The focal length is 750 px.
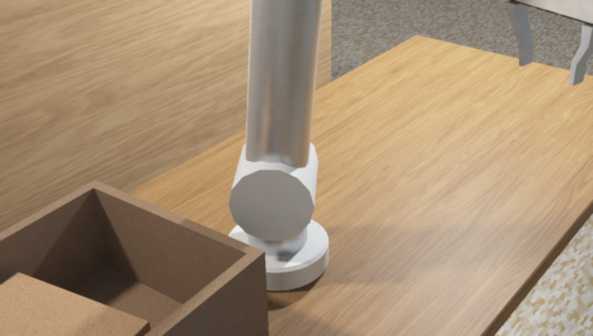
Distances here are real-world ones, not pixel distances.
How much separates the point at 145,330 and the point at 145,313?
137mm

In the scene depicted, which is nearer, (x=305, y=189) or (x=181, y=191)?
(x=305, y=189)

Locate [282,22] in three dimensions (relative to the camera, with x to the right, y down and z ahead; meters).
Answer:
(-0.015, -0.148, 0.765)

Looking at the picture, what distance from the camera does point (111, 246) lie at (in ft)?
3.040

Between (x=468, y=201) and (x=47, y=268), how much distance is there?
22.76 inches

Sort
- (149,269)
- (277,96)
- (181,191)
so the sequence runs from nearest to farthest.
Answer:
(277,96) < (149,269) < (181,191)

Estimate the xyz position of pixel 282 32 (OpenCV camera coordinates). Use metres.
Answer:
(-0.014, -0.139, 0.770)

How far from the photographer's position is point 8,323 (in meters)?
0.743

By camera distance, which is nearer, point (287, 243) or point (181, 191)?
point (287, 243)

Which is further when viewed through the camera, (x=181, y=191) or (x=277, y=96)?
(x=181, y=191)

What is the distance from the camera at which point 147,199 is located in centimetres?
109.6

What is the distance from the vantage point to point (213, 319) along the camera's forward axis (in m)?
0.734

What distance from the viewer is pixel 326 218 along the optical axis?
1.045 metres

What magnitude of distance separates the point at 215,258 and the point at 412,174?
0.434 m

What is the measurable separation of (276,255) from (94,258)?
226mm

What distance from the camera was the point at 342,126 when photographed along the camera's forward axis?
4.229 feet

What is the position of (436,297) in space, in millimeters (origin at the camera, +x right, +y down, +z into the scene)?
(166, 155, 894)

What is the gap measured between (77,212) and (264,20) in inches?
12.75

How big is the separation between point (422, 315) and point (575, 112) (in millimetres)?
631

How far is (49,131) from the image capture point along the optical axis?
1265 millimetres

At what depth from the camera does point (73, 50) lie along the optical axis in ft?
4.110

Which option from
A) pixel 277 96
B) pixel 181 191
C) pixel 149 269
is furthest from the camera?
pixel 181 191

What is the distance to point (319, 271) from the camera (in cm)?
92.4
